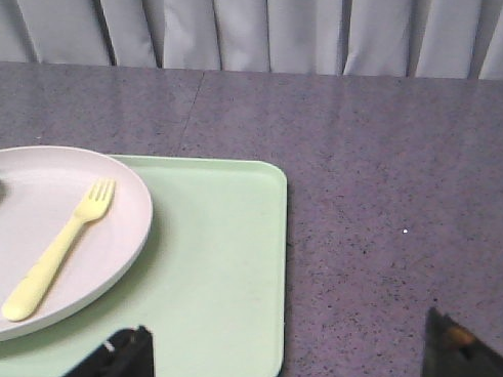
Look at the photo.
Q1. Which way is the plate at (23, 219), left or right of the gripper jaws?
A1. Left.

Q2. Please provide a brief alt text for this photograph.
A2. Tableware on a speckled dark surface

Q3. Is the plate at (23, 219) beyond where the jaws end up after a 64 centimetres advance along their pointing direction? (Y/N)
A3. N.

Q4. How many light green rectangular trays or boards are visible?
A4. There is one light green tray or board.

Q5. how far do the fingers have to go forward to get to the fork at (58, 249)
(Unit: cm) No need to be exact. Spell it out.
A5. Twenty-eight centimetres.

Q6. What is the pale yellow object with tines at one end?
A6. A fork

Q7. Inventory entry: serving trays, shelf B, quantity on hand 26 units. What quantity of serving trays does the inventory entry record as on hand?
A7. 26 units

